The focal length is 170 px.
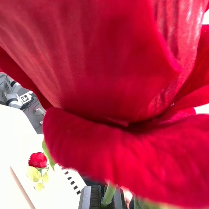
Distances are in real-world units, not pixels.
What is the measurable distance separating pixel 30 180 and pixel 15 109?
0.425 meters

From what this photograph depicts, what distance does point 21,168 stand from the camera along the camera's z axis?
0.572m

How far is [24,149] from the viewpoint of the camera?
0.659 m

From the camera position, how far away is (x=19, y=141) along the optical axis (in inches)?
27.82

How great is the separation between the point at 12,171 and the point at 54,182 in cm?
25.1

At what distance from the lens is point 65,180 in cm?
76.2

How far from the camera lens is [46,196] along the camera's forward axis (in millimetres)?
620

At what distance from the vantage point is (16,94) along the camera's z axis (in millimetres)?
2069

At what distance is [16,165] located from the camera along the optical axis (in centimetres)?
55.3

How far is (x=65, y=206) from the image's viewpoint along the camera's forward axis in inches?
27.55

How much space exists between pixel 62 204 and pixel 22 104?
5.564 ft

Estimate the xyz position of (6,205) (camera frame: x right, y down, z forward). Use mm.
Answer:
(-257, 267, 441)

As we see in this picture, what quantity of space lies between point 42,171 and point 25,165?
74 mm

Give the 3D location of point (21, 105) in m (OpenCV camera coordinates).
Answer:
(-1.025, 0.014, 2.107)

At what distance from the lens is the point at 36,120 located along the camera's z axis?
3497mm

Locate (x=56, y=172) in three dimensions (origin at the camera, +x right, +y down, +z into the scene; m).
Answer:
(-0.215, 0.306, 0.763)
